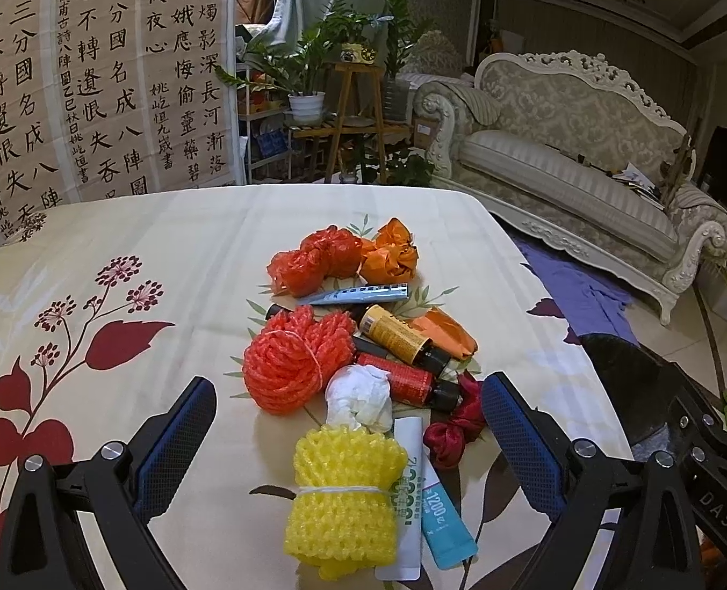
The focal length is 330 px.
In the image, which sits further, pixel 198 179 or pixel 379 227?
pixel 198 179

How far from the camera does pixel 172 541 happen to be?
119 mm

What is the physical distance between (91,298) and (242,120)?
126.8cm

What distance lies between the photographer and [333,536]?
0.11 meters

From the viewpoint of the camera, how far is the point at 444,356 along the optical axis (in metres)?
0.22

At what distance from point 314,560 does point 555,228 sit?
1716mm

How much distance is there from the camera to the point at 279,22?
3.405 feet

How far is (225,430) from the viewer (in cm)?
17.9

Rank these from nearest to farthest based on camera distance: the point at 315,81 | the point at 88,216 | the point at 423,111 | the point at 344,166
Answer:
1. the point at 88,216
2. the point at 315,81
3. the point at 344,166
4. the point at 423,111

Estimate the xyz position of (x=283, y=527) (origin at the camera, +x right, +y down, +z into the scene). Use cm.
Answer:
(-4.1, 12.5, 14.1)

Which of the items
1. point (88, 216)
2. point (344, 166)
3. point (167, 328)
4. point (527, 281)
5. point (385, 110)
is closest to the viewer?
point (167, 328)

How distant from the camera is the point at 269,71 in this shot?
1.10m

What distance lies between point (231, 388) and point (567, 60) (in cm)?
254.8

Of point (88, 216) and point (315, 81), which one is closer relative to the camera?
point (88, 216)

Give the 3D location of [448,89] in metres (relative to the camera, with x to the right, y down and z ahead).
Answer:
(0.457, -1.060, 1.435)

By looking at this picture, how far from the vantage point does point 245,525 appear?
13.7 cm

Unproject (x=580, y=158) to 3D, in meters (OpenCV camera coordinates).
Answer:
(1.136, -0.697, 1.330)

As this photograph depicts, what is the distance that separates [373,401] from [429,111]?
5.785 feet

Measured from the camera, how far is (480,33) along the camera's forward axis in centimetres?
353.8

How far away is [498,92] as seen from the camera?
1.76 m

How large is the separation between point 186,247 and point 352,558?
32.5 centimetres

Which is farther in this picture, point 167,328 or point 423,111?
point 423,111

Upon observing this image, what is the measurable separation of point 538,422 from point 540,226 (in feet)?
5.54
